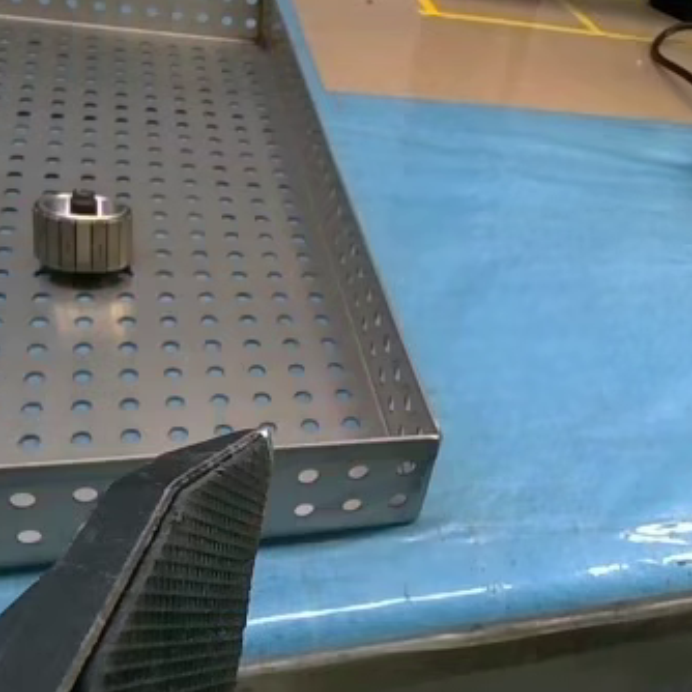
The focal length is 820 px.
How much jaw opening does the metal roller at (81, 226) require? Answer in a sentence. The metal roller at (81, 226) has a width of 33 mm.
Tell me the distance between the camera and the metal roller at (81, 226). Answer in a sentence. The range from the camera to the metal roller at (81, 226) is 293 mm.
